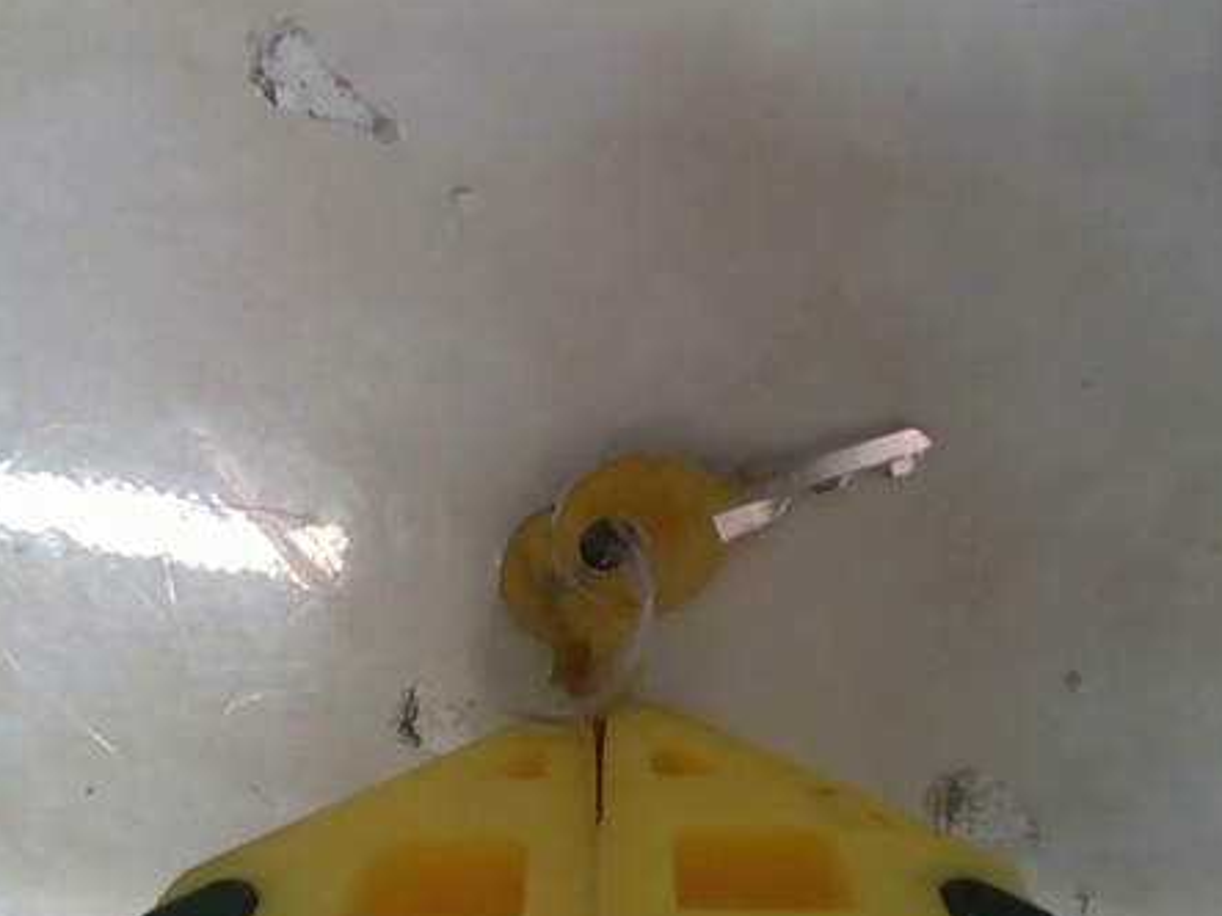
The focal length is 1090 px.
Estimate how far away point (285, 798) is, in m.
0.095
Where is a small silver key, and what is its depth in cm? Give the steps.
Position in the image: (892, 456)
Opposite edges: (717, 514), (926, 435)
Size in pixels = sqrt((926 - 717)^2 + (514 - 435)^2) = 223 px
Real size ≈ 1.8 cm
Depth = focal length * real size / size in pixels = 1090 * 1.8 / 223 = 8.8 cm
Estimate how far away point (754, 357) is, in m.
0.085
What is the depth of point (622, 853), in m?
0.067
